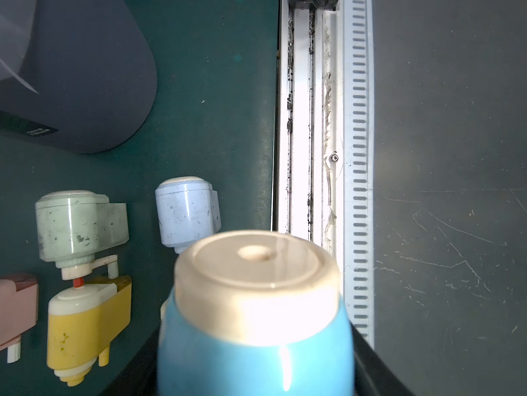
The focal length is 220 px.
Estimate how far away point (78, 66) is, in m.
0.18
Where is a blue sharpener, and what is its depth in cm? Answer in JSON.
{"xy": [254, 301], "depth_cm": 5.4}
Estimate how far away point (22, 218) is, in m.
0.30
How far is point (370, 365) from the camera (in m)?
0.06
